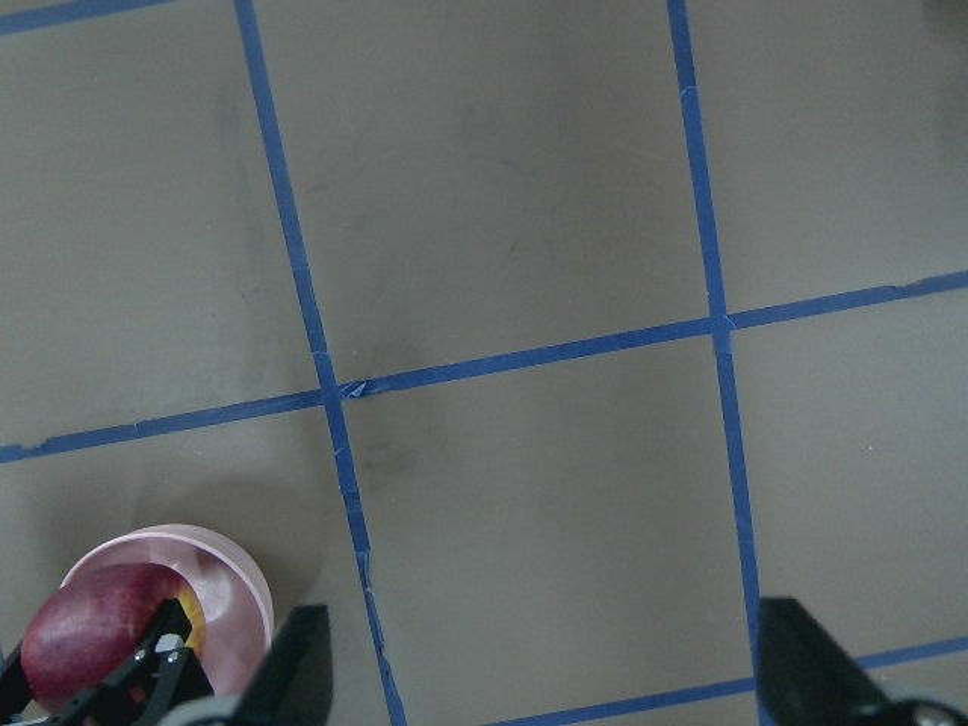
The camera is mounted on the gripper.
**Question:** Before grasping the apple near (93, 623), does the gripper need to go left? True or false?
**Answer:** True

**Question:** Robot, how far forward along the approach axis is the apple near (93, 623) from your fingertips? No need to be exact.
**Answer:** 16 cm

